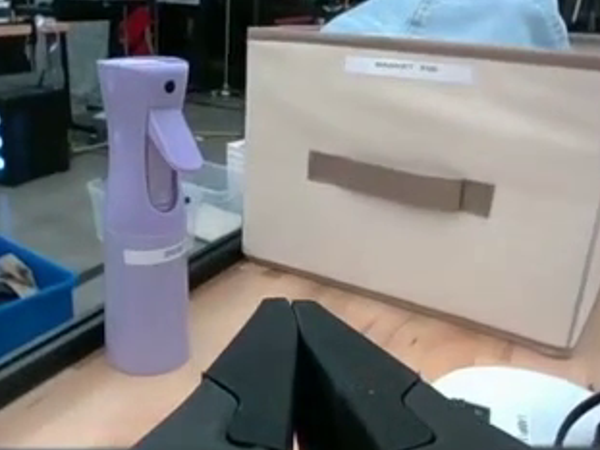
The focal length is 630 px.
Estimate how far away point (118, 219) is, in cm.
39.4
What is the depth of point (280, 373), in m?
0.075
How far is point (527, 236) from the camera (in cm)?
44.6
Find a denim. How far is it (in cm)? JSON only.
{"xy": [479, 0], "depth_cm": 54.9}
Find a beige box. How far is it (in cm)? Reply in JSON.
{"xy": [444, 161], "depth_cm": 46.5}
